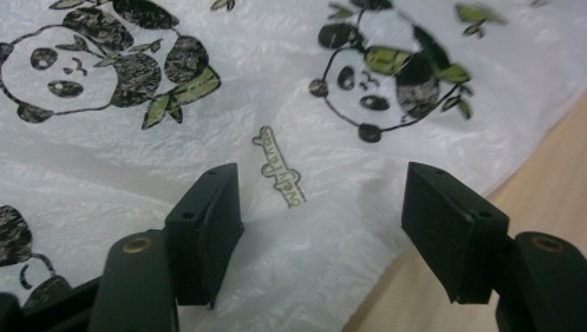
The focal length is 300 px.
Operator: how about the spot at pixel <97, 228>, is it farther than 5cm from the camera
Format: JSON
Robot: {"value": true}
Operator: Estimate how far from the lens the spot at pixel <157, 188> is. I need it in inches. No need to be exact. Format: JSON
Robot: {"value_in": 4}
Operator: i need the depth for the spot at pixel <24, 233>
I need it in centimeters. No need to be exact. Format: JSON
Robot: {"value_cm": 9}
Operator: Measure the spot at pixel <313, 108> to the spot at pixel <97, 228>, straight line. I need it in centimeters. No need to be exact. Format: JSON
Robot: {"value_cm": 9}
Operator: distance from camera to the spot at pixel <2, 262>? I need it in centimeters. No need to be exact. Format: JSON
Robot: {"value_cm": 9}
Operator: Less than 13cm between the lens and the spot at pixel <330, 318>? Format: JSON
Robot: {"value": true}
